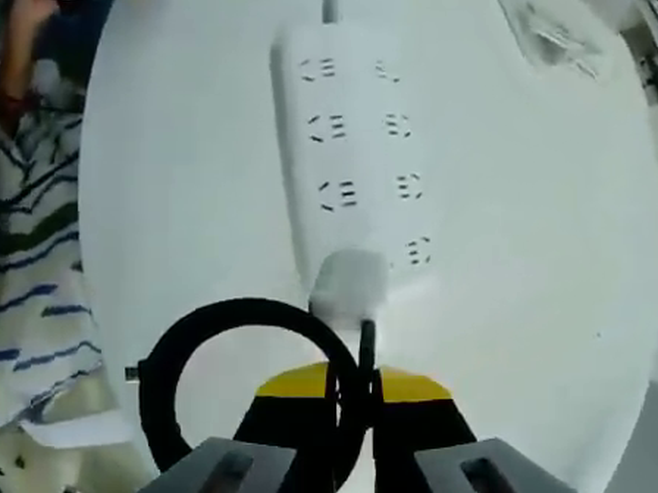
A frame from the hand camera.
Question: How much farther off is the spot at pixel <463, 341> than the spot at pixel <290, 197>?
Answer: 4.5 centimetres

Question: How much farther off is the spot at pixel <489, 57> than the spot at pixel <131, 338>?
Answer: 8.2 centimetres

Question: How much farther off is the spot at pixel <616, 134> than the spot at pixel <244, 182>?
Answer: 15.7 centimetres

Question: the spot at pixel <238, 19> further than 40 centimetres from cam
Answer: No

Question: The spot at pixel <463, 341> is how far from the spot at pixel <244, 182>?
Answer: 22.4 centimetres

